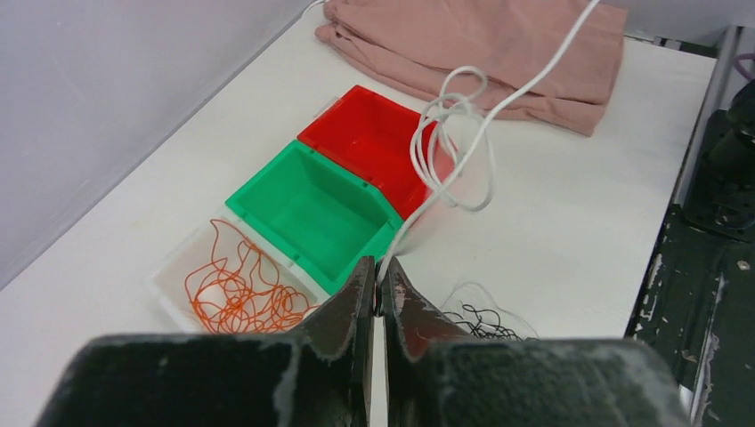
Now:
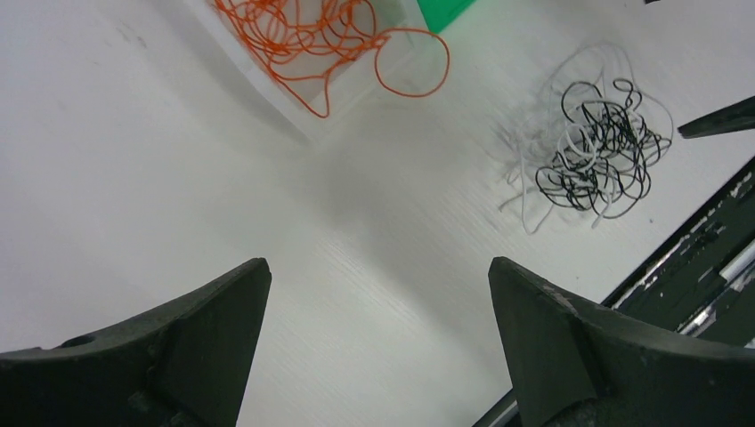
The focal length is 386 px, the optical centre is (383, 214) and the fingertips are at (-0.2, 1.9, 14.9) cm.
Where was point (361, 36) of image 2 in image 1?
[296, 316]
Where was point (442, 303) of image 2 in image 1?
out of view
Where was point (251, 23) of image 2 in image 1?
[222, 323]
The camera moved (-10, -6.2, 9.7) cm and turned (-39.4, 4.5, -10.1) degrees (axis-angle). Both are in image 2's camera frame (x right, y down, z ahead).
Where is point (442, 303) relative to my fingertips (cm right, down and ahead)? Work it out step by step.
Same point in image 1: out of view, so can't triangulate
Estimated depth ≈ 34.5 cm
Right of the camera = (x - centre x) × depth / focal length = (442 - 383) × 34.5 / 386 = 5.3 cm
Down from the camera = (y - centre y) × depth / focal length = (303 - 214) × 34.5 / 386 = 8.0 cm
Offset = (right, down, depth) - fingertips = (5.3, 8.0, 34.5) - (-0.2, 1.9, 14.9) = (5.5, 6.1, 19.6) cm
Is that point where the fingertips would close? no
